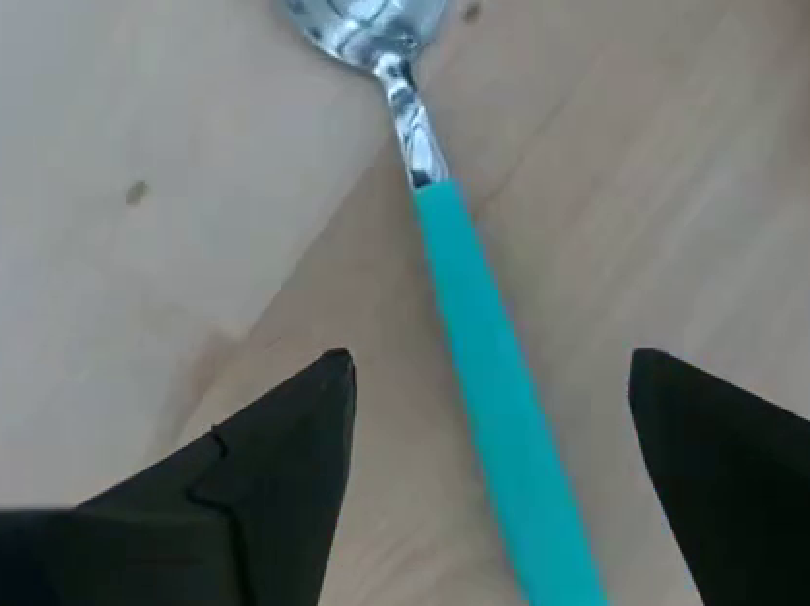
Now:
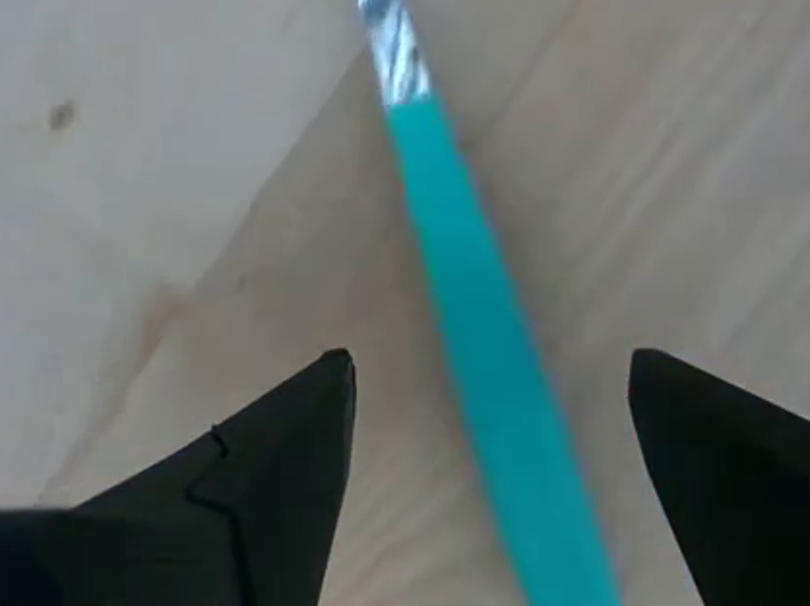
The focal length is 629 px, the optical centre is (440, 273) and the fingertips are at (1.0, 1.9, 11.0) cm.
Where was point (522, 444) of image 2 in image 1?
[521, 462]
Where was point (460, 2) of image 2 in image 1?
[467, 100]
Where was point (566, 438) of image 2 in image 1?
[559, 455]
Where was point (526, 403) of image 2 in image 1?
[524, 426]
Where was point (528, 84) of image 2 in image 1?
[523, 164]
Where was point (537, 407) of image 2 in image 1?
[534, 429]
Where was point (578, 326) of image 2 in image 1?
[566, 361]
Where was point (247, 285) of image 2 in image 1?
[286, 337]
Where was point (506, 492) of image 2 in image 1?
[508, 504]
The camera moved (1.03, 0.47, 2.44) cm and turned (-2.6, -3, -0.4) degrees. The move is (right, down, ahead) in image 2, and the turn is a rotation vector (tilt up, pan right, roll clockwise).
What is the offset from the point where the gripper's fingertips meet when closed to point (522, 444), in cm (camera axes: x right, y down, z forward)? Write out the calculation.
Match in image 1: (521, 462)
Lens distortion: small
With the camera's turn undone = (521, 462) rotated by (2.6, 3, 0.4) degrees = (552, 433)
Parallax in x = 552 - 522 = 30 px
Pixels from centre = 552 - 440 = 112 px
Depth = (focal length · move right - pixels from centre · move ahead) / parallax = (629 · 1.03 - 112 · 2.44) / 30 = (647.87 - 273.28) / 30 = 374.59 / 30 = 12.5 cm
Right of the camera = (x - centre x) · depth / focal length = (522 - 440) · 12.5 / 629 = 1.6 cm
Down from the camera = (y - centre y) · depth / focal length = (444 - 273) · 12.5 / 629 = 3.4 cm
From the fingertips = (right, down, depth) - fingertips = (1.6, 3.4, 12.5) - (1.0, 1.9, 11.0) = (0.6, 1.5, 1.5) cm
Is that point where the fingertips would close? no
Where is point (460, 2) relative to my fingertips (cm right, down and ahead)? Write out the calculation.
Match in image 1: (467, 100)
Lens distortion: small
With the camera's turn undone = (467, 100) rotated by (2.6, 3, 0.4) degrees = (502, 68)
Parallax in y = 68 - 2 = 66 px
Pixels from centre = 68 - 273 = -205 px
Depth = (focal length · move down - pixels from centre · move ahead) / parallax = (629 · 0.47 - (-205) · 2.44) / 66 = (295.63 - (-500.2)) / 66 = 795.83 / 66 = 12.1 cm
Right of the camera = (x - centre x) · depth / focal length = (460 - 440) · 12.1 / 629 = 0.4 cm
Down from the camera = (y - centre y) · depth / focal length = (2 - 273) · 12.1 / 629 = -5.2 cm
From the fingertips = (right, down, depth) - fingertips = (0.4, -5.2, 12.1) - (1.0, 1.9, 11.0) = (-0.6, -7.1, 1.1) cm
Is that point where the fingertips would close? no
